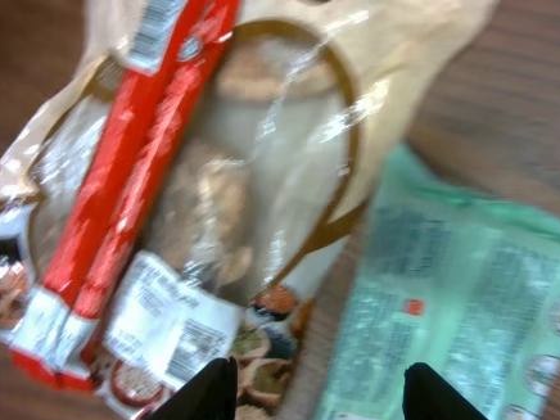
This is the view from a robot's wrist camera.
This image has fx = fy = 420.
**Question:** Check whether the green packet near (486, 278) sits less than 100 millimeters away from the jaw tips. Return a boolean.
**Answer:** true

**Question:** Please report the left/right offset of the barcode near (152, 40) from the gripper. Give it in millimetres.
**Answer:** left 57 millimeters

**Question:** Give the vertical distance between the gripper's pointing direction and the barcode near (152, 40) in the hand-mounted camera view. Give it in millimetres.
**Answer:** up 71 millimeters

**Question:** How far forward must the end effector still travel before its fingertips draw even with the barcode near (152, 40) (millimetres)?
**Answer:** about 77 millimeters

